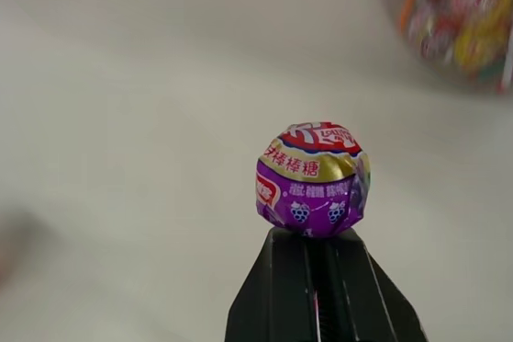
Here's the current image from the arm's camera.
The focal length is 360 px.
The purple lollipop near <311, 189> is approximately 27 millimetres in width.
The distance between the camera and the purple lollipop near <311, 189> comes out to 78 millimetres.
